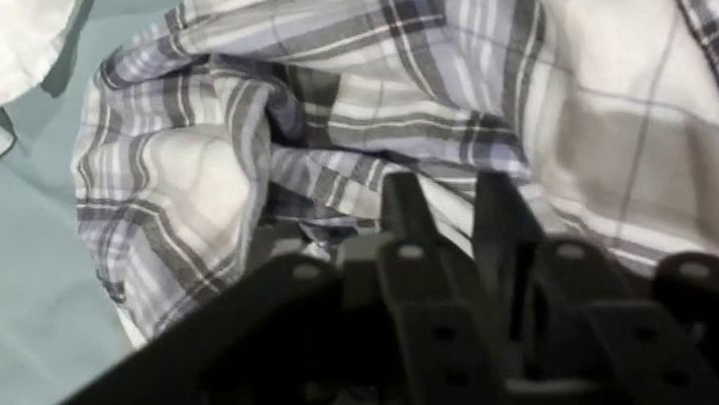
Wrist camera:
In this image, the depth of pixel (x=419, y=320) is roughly 4.1 inches.
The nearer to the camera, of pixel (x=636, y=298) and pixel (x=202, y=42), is pixel (x=636, y=298).
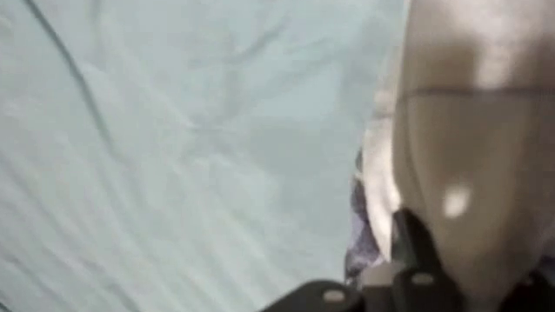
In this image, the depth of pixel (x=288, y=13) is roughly 22.3 inches.
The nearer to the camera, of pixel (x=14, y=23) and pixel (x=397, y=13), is pixel (x=397, y=13).
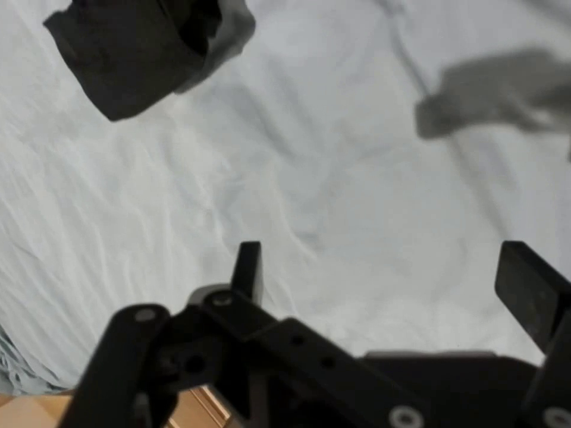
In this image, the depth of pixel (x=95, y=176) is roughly 18.8 inches.
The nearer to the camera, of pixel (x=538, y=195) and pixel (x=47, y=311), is pixel (x=538, y=195).
